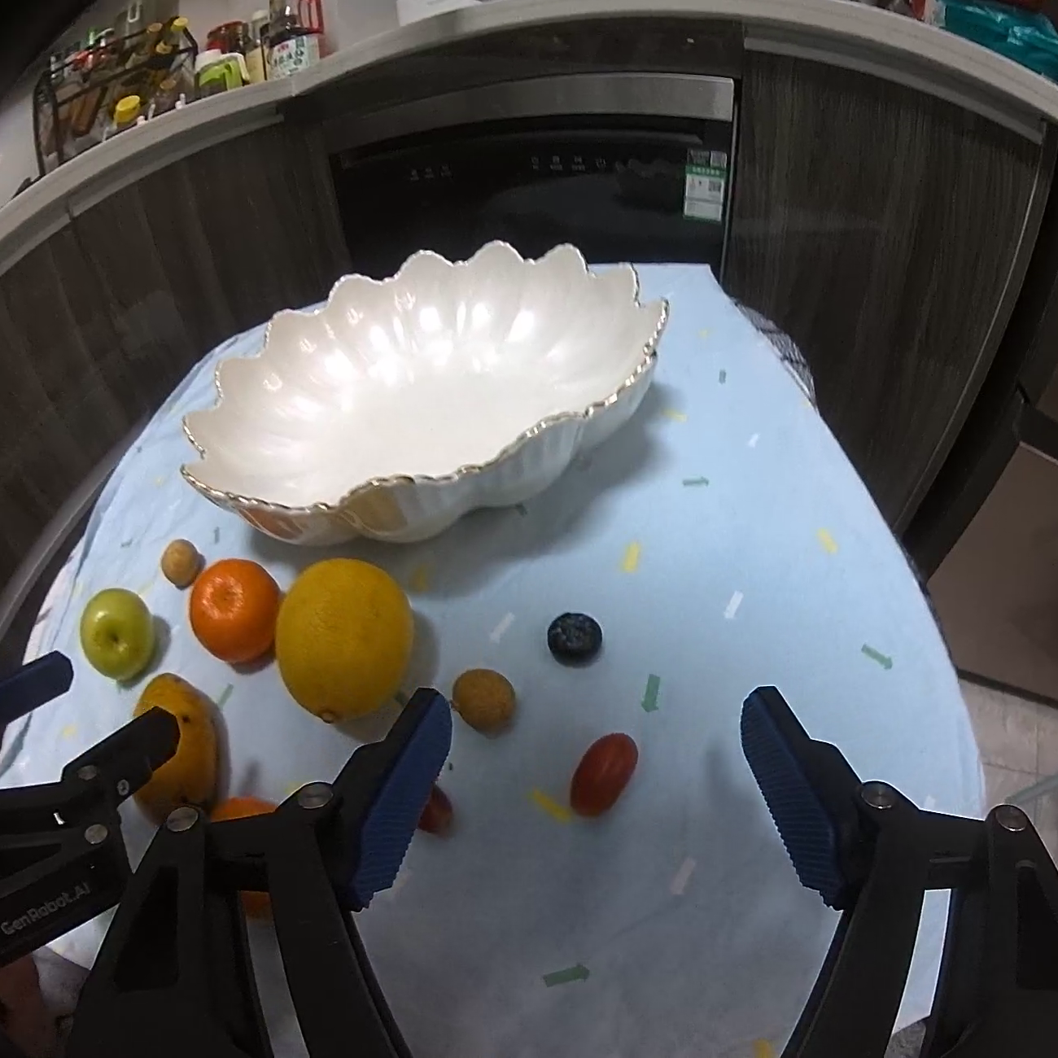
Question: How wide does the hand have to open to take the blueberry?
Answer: 2.1 cm

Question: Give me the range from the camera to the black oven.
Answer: 47.8 cm

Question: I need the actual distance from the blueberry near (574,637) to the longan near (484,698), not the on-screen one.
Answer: 4.2 cm

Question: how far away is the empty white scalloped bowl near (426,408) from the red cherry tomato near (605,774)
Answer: 24.6 cm

